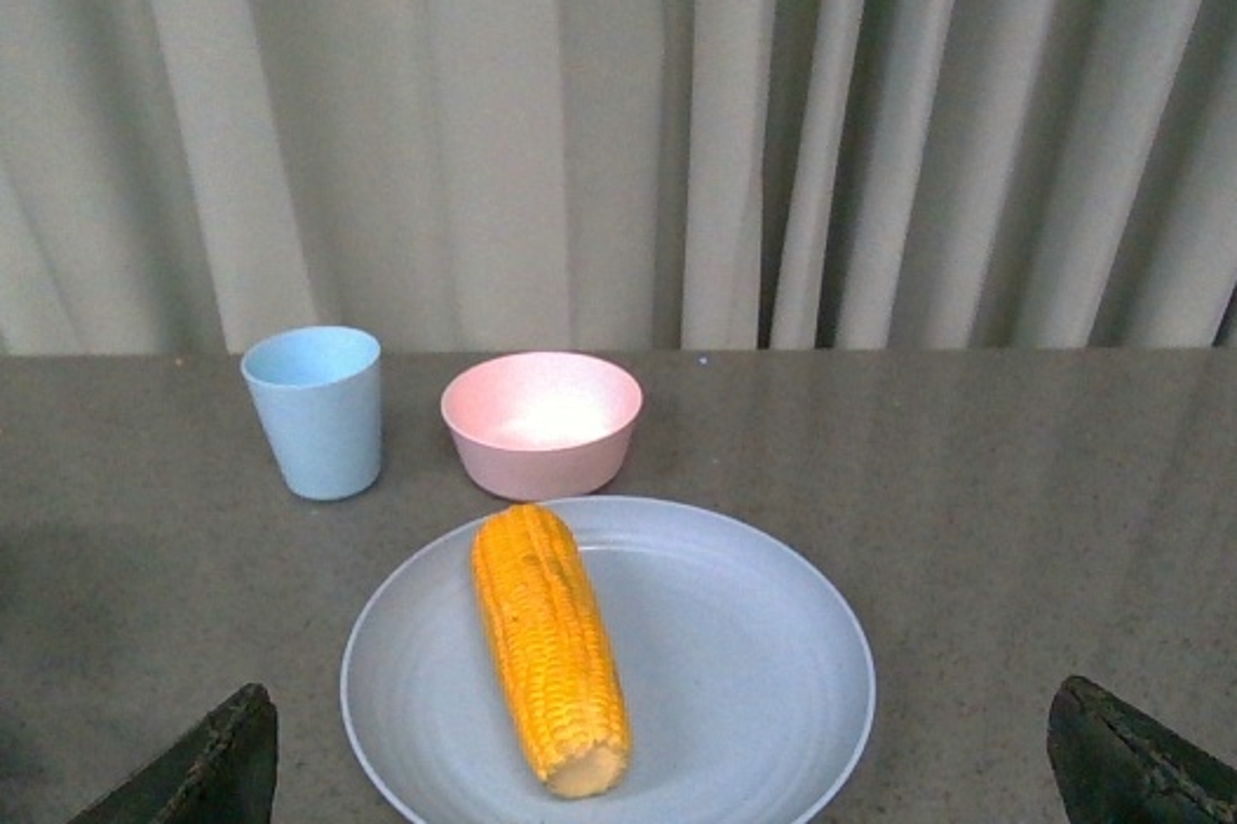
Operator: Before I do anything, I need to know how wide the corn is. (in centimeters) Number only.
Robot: 4.6
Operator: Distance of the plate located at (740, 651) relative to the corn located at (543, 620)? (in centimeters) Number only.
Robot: 10.2
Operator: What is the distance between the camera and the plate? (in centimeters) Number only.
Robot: 42.8
